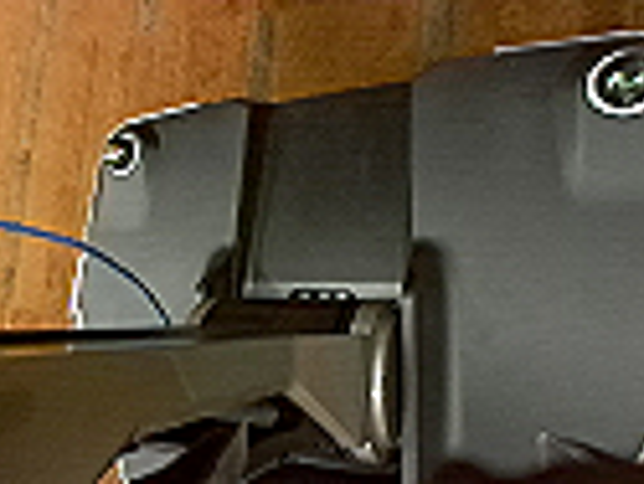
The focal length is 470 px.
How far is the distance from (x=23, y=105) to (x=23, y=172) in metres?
0.17

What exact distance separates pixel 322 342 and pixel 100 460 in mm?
140

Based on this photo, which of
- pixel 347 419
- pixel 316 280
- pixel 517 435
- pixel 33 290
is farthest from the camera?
pixel 33 290

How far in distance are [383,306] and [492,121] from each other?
19.5 centimetres

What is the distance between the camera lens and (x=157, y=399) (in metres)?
0.17

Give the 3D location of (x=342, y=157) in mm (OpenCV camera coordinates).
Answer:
(22, -92, 501)

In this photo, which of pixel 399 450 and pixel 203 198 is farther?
pixel 203 198

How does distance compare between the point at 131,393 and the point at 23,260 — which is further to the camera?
the point at 23,260

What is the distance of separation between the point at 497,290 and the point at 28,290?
1.06m

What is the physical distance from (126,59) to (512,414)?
98.6cm

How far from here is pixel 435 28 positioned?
727mm

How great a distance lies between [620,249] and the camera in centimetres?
35.8

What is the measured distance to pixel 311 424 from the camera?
11.44 inches

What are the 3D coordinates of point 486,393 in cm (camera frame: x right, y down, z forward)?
(12.8, 11.9, 36.2)

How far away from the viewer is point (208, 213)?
0.51m

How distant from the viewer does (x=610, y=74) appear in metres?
0.37

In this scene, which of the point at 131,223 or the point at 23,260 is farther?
the point at 23,260

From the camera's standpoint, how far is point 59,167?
40.84 inches

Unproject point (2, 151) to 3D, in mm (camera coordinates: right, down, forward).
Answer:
(-770, -218, 1124)

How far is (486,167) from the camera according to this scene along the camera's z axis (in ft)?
1.32

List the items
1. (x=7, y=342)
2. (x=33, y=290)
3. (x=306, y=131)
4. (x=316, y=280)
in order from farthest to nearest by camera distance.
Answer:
(x=33, y=290) > (x=306, y=131) > (x=316, y=280) > (x=7, y=342)

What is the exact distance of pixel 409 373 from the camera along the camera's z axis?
14.02 inches

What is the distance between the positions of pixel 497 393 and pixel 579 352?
69 millimetres
